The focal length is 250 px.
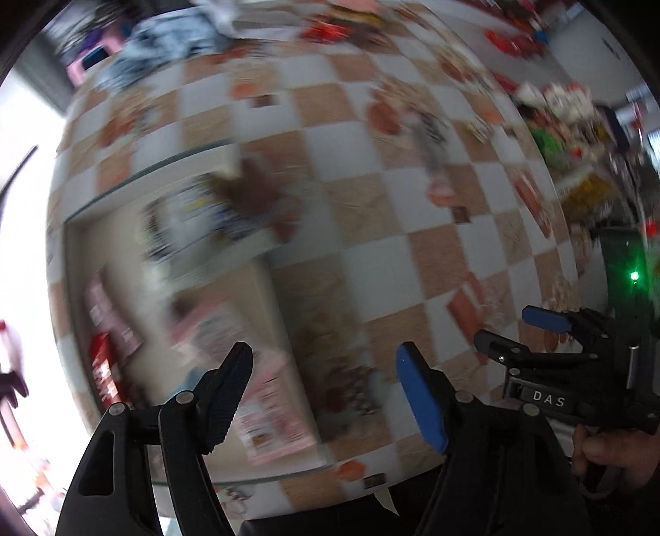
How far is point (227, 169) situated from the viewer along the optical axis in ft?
0.659

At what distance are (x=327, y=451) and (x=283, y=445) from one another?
4.8 centimetres

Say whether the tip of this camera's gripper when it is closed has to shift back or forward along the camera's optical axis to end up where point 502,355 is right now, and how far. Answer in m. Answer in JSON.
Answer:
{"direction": "back", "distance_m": 0.020}

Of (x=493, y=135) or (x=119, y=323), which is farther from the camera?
(x=493, y=135)

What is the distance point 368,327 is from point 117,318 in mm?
233

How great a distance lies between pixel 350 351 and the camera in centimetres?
21.3

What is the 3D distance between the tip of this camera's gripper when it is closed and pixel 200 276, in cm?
8.9

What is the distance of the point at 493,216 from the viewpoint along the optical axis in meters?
0.242

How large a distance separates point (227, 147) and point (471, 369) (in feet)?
1.035

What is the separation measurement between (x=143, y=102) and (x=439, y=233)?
39.4 centimetres

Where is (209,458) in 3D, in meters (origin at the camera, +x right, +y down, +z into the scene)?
(-0.108, 0.167, 0.178)

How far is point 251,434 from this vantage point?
0.591ft

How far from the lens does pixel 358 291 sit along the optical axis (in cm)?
21.7

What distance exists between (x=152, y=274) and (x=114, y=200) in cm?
11.7

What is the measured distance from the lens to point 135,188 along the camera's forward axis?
0.176m

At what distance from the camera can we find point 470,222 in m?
0.237

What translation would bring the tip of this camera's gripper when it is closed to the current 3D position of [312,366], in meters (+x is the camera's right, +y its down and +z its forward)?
(-0.010, 0.038, 0.077)

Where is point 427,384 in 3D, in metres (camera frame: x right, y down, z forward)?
(0.035, 0.035, 0.077)

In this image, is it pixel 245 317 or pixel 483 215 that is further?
pixel 483 215

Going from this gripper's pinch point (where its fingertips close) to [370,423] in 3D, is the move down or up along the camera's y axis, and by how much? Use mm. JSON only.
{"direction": "down", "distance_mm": 99}

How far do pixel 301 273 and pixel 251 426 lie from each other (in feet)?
0.450

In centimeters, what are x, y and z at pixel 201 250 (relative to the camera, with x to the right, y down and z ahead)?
(-7.5, -1.9, 14.1)

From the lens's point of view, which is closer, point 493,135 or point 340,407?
point 340,407

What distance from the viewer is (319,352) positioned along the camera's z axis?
0.210 meters

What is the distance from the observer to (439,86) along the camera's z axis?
0.824 ft
